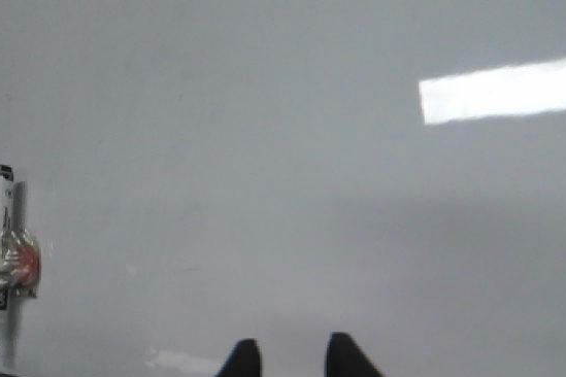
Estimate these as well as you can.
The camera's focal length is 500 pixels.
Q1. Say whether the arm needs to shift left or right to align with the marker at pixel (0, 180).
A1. The side of the gripper that the marker at pixel (0, 180) is on is the left.

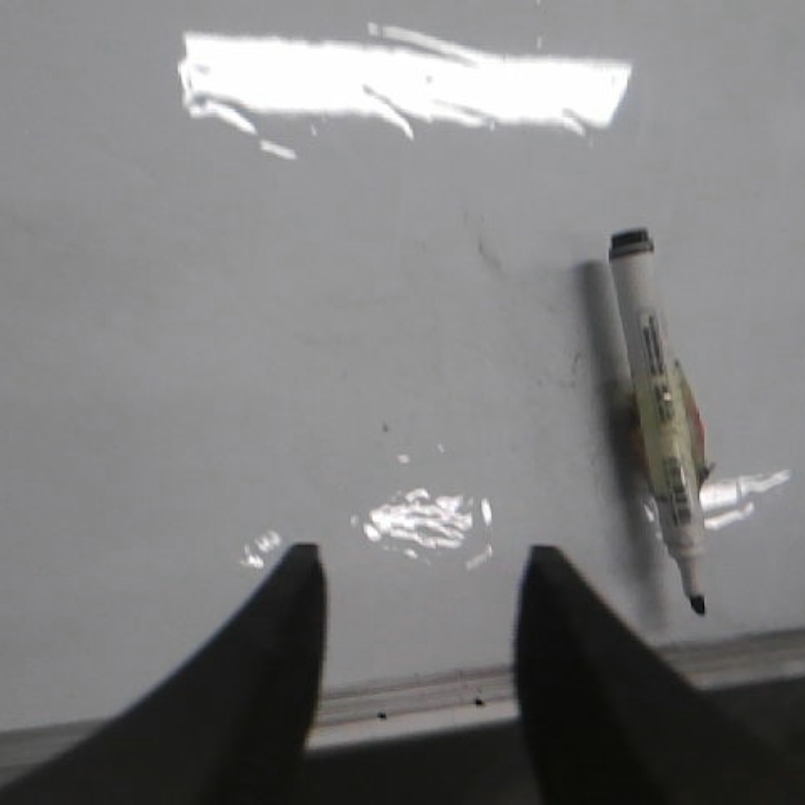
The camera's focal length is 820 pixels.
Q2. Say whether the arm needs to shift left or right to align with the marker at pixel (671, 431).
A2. The side of the gripper that the marker at pixel (671, 431) is on is the right.

